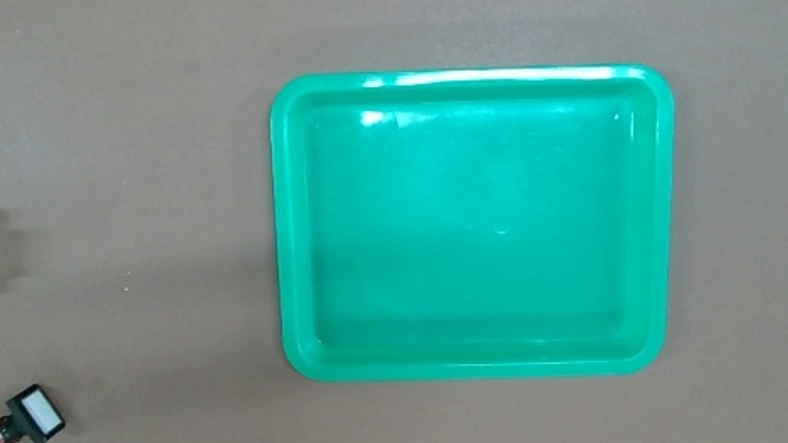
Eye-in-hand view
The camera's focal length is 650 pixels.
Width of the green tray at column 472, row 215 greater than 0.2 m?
Yes

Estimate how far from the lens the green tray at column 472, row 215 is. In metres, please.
The camera is 0.573 m from the green tray at column 472, row 215.

